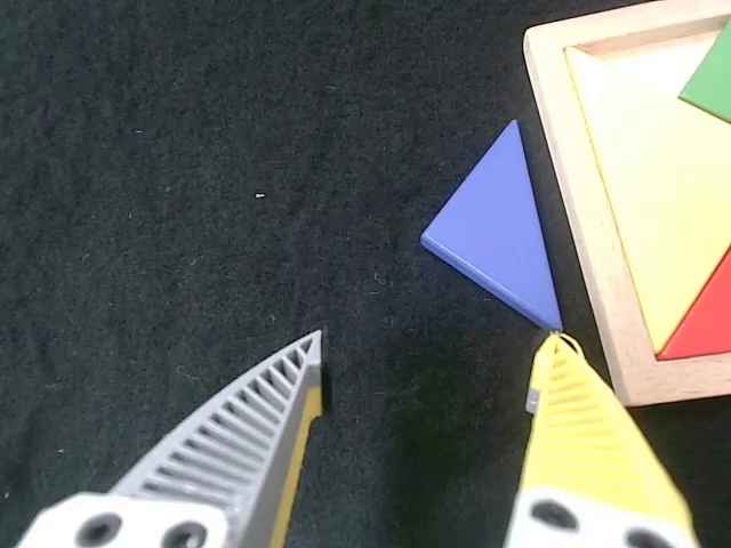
1. Say the depth of the purple triangle @ 499,234. Measure in centimeters. Round it. Format: JSON
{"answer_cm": 15}
2. Depth estimate for the point at 400,421, please. Measure in centimeters. Round it. Format: JSON
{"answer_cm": 14}
3. The point at 276,430 and the point at 704,281: how much farther off is the second one (centimeters)? Round it. Format: JSON
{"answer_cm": 4}
4. At what distance from the camera does the point at 63,473 appear (centimeters)? Round it. Format: JSON
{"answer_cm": 16}
5. Compute the depth of the point at 707,162 in camera coordinates. Measure in centimeters. Round it. Format: JSON
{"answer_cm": 15}
6. Let me know the depth of the point at 673,475. Measure in centimeters. Round it. Format: JSON
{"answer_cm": 13}
7. Not the pixel distance, the real one: how far is the purple triangle @ 499,234 from the point at 704,281 (centimeters)? Round it. Format: JSON
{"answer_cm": 5}
